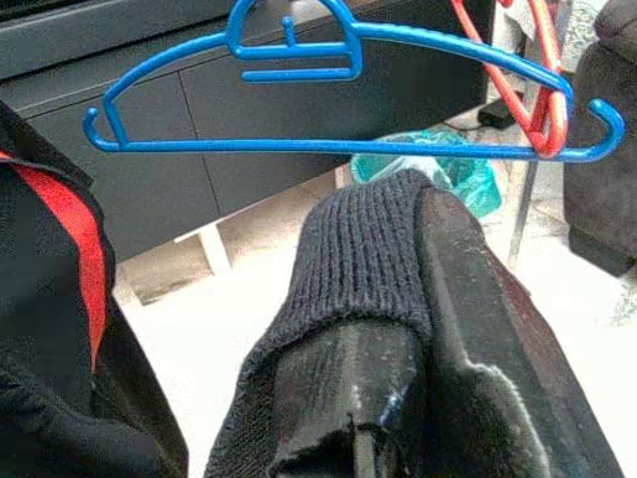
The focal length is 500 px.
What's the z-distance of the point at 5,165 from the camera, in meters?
Approx. 0.238 m.

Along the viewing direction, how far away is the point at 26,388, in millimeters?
Approx. 228 mm.

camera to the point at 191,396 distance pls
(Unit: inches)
Approx. 36.8 in.

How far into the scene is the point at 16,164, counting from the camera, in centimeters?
Approx. 22.7 cm.

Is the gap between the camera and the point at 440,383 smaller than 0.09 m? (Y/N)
Y.

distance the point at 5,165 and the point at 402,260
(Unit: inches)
Approx. 9.4 in.

